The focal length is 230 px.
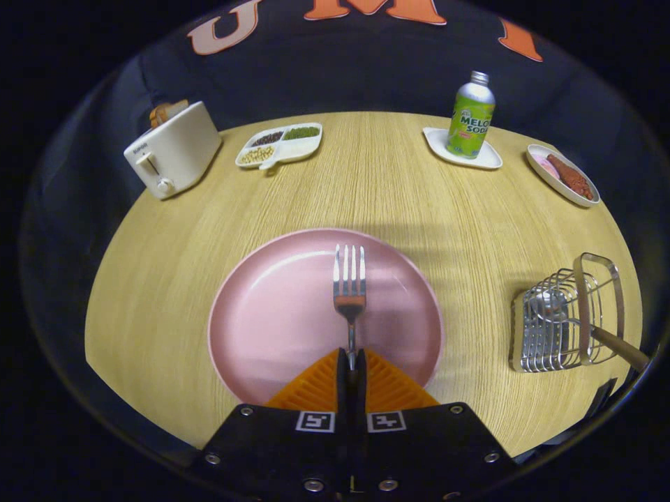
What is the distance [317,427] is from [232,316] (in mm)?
174

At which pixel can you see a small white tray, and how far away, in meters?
(493, 160), 0.305 meters

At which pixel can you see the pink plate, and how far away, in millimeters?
[263, 314], 206 millimeters

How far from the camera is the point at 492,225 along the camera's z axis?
238mm

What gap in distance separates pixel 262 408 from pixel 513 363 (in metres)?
0.21

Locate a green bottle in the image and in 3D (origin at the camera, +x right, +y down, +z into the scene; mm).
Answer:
(471,117), at (196, -234, 238)

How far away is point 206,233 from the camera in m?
0.29

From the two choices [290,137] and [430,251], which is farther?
[290,137]

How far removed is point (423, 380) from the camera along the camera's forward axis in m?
0.14

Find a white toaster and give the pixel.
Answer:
(174,150)

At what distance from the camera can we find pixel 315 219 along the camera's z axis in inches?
10.86

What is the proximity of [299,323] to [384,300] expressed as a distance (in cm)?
8.2

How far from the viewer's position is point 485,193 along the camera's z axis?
27.0cm

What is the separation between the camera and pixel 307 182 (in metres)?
0.32

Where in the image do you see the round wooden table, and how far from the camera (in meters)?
[374, 188], 0.296 meters

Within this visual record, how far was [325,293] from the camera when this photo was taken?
0.691 feet

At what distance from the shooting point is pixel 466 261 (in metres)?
0.22

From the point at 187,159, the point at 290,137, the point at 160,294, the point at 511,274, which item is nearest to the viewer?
the point at 511,274

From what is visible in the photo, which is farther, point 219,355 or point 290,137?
point 290,137

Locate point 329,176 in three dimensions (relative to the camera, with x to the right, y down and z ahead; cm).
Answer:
(-0.9, -12.6, 32.1)

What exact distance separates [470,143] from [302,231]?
0.31 meters

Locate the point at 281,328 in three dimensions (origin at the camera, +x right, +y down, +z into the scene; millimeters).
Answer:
(-51, 82, 198)

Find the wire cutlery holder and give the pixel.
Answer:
[563, 321]
